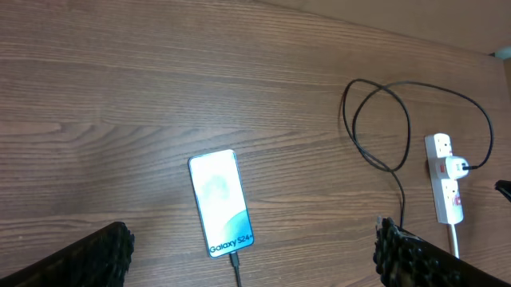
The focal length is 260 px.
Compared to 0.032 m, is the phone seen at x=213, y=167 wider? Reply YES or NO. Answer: YES.
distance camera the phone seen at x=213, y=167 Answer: 16.2 in.
